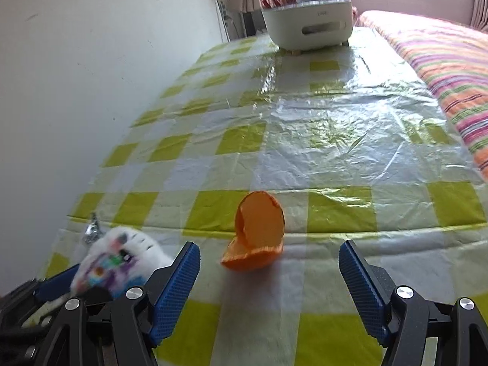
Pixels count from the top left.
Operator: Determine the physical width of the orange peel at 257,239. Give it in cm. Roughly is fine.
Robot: 4 centimetres
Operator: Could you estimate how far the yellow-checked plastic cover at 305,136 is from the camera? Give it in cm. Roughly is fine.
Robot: 26 centimetres
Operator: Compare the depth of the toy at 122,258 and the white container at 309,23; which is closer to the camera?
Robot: the toy
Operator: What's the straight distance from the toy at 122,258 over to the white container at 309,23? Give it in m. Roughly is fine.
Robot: 0.51 metres
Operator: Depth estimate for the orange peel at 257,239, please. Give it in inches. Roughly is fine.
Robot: 6 inches
